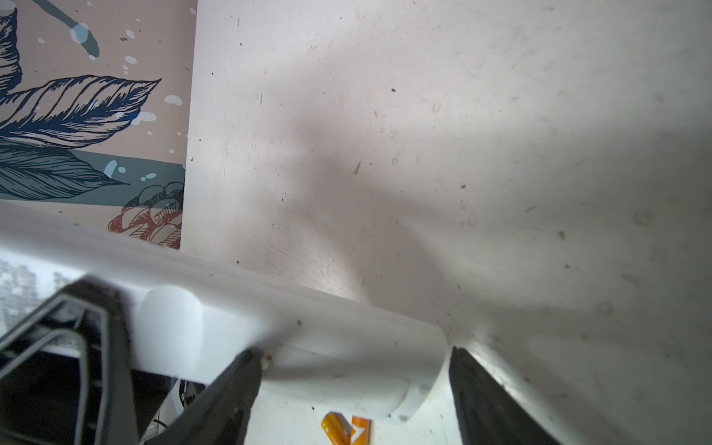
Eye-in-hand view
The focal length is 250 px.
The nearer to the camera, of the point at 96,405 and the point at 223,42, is the point at 96,405.
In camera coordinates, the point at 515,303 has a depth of 4 in.
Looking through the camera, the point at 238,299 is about 3 in away.
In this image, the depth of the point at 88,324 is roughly 3 in.
